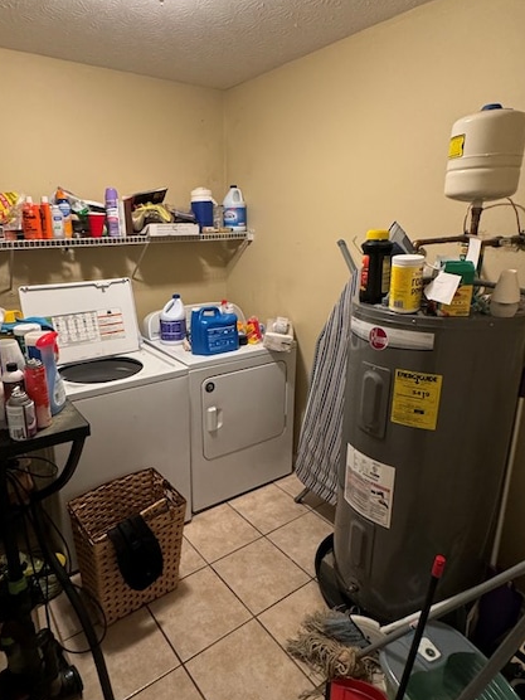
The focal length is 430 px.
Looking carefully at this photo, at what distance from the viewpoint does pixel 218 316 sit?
6.96ft

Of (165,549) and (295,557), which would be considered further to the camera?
(295,557)

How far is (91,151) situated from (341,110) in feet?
4.11

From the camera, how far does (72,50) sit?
6.09ft

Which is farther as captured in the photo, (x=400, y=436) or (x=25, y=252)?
(x=25, y=252)

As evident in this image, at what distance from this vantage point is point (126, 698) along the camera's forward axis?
4.29 ft

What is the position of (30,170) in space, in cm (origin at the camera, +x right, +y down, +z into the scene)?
(-113, -87, 194)

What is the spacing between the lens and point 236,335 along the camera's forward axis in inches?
85.9

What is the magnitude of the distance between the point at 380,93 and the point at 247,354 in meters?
1.27

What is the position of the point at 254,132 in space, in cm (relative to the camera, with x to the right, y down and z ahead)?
(-6, -123, 241)

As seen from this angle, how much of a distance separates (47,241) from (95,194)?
50cm

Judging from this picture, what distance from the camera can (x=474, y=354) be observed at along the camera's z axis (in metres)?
1.26

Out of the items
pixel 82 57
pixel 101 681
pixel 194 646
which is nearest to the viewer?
pixel 101 681

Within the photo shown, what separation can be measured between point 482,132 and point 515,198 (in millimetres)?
388

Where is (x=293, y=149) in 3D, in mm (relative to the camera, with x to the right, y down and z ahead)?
(146, -1035, 2222)

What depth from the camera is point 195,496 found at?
6.96ft

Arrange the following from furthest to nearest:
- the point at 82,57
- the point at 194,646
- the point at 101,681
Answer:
1. the point at 82,57
2. the point at 194,646
3. the point at 101,681

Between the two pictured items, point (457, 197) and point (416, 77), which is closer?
point (457, 197)

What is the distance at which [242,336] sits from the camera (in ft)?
7.57

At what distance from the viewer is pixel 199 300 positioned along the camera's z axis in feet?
8.86

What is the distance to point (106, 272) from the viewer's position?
7.48 ft

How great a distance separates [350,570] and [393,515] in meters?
0.32

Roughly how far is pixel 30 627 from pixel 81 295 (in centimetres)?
143
